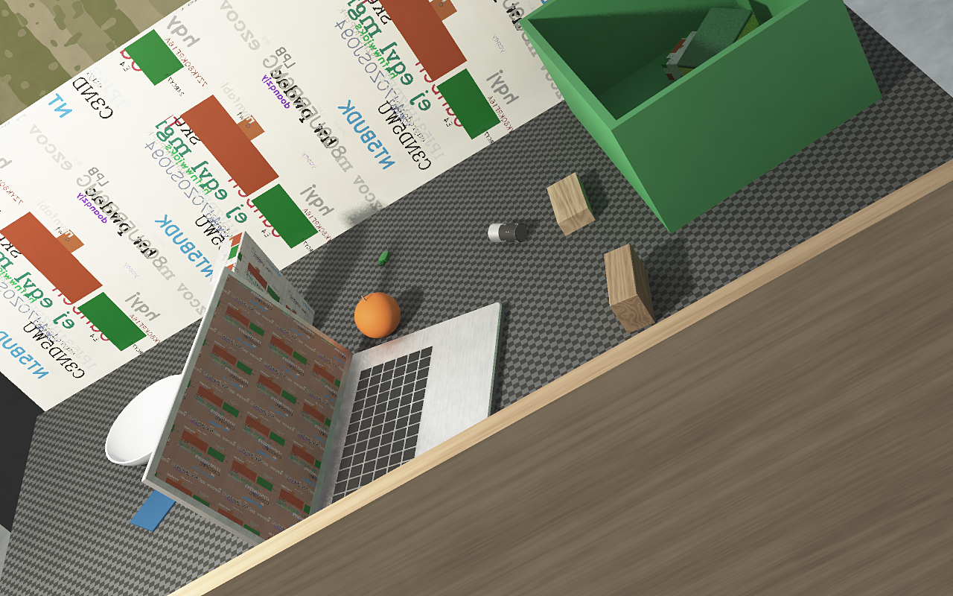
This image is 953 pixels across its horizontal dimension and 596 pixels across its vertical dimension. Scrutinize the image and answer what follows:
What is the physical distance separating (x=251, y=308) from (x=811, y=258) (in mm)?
876

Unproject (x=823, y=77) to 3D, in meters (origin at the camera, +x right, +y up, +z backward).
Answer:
(0.408, 0.260, -1.411)

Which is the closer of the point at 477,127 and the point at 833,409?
the point at 833,409

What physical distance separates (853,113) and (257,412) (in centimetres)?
80.5

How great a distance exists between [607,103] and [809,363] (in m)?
0.938

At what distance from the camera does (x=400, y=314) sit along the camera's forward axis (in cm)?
165.9

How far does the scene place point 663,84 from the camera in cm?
171.8

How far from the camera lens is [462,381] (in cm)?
146.1

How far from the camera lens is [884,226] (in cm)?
82.7

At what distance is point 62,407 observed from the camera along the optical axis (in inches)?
78.36

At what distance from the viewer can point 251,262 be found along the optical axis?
166.9cm

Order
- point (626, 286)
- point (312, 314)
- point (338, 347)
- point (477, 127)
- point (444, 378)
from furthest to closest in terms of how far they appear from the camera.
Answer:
point (477, 127)
point (312, 314)
point (338, 347)
point (444, 378)
point (626, 286)

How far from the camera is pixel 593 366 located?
87.1cm

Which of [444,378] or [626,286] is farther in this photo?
[444,378]

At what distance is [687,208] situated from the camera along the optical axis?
4.787 feet

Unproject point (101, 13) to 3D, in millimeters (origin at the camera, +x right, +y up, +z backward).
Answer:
(-1268, 963, -4056)

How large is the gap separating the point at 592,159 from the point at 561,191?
91 mm

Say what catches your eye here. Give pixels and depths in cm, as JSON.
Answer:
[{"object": "laptop", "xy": [310, 409], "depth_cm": 151.4}, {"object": "battery", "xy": [508, 232], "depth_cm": 162.1}]
